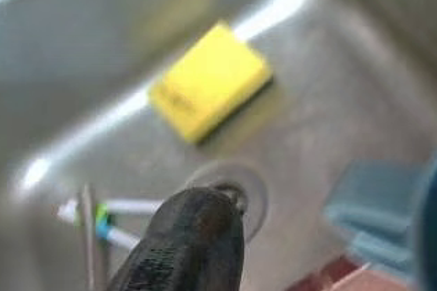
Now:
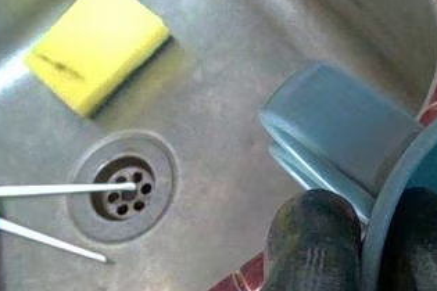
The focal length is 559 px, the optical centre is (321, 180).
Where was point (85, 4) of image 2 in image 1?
[201, 48]
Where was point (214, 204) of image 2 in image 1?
[300, 230]
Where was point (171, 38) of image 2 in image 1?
[272, 79]
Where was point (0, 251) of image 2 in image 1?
[109, 260]
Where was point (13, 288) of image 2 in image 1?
out of view
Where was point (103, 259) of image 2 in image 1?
hidden
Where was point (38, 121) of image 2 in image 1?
[151, 147]
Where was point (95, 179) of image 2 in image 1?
hidden
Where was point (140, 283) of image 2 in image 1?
out of view
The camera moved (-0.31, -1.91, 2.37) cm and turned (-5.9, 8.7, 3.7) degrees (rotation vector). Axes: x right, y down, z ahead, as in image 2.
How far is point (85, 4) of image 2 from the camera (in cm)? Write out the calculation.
Match in image 1: (201, 48)
Lens distortion: small
With the camera's turn undone = (201, 48) rotated by (5.9, -8.7, -3.7) degrees = (92, -11)
Disparity in y = -11 - 4 = -15 px
Pixels from centre = -11 - 180 = -191 px
Depth = (focal length * move down - pixels from centre * move ahead) / disparity = (559 * (-1.91) - (-191) * 2.37) / (-15) = (-1067.69 - (-452.67)) / (-15) = -615.02 / (-15) = 41.0 cm
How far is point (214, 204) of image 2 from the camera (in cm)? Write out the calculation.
Match in image 1: (300, 230)
Lens distortion: small
With the camera's turn undone = (300, 230) rotated by (5.9, -8.7, -3.7) degrees = (216, 177)
Disparity in y = 177 - 204 = -27 px
Pixels from centre = 177 - 180 = -3 px
Depth = (focal length * move down - pixels from centre * move ahead) / disparity = (559 * (-1.91) - (-3) * 2.37) / (-27) = (-1067.69 - (-7.11)) / (-27) = -1060.58 / (-27) = 39.3 cm
